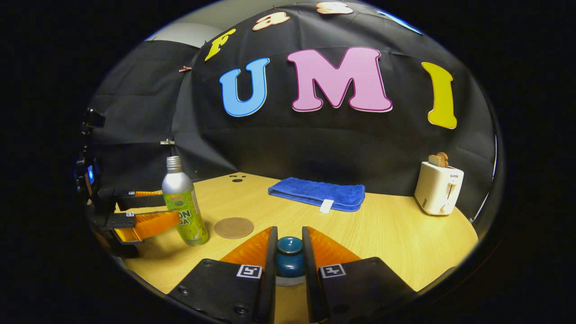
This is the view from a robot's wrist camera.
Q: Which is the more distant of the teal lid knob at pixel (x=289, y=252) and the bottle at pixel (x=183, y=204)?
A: the bottle
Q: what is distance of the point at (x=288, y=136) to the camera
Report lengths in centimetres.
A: 60.2cm
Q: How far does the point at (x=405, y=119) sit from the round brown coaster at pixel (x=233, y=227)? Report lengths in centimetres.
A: 64.4cm
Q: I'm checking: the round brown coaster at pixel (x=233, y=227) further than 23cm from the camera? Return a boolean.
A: true
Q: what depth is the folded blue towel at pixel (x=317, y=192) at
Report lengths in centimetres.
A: 50.9cm
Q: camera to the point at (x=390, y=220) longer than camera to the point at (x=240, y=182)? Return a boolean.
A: false
